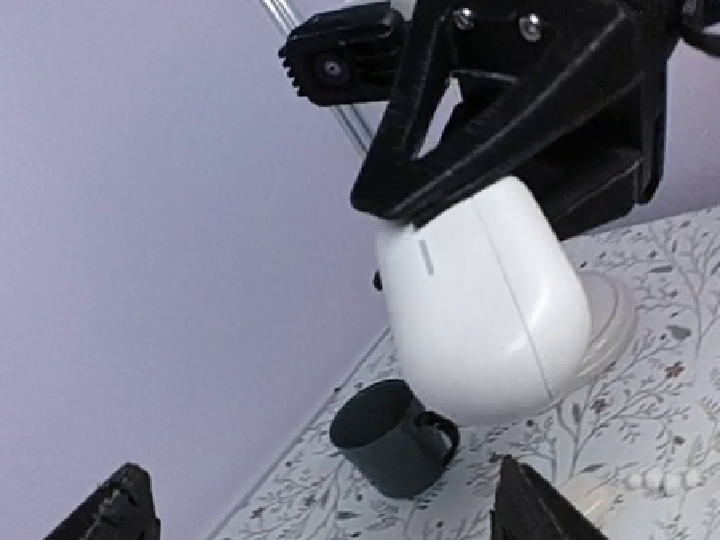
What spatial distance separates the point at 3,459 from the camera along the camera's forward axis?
18.85 inches

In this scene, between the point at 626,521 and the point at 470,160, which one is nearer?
the point at 470,160

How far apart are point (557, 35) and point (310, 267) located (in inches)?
26.75

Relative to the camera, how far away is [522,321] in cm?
9.2

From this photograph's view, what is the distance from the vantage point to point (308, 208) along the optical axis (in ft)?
2.618

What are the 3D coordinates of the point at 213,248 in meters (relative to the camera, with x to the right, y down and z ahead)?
(-0.189, -0.027, 0.686)

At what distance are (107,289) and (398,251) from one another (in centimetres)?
55.9

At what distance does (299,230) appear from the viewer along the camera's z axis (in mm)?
778

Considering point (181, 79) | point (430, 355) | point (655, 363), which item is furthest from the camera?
point (181, 79)

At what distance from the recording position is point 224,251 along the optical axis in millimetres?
697

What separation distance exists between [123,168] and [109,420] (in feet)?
0.998

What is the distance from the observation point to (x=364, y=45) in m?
0.190

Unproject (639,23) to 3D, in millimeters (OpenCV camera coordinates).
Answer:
(66, -55, 106)

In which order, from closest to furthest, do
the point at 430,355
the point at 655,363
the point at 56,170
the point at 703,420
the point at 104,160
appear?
the point at 430,355
the point at 703,420
the point at 655,363
the point at 56,170
the point at 104,160

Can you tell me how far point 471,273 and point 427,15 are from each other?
8.0cm

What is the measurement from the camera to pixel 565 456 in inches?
16.92

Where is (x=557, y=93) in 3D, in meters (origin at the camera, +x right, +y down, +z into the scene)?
(0.044, -0.037, 0.109)

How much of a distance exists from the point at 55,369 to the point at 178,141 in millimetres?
329

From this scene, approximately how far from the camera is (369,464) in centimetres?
47.3

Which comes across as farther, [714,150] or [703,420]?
[714,150]

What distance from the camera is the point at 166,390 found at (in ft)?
2.027

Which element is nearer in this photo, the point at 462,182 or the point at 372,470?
the point at 462,182

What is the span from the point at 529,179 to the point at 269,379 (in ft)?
2.045
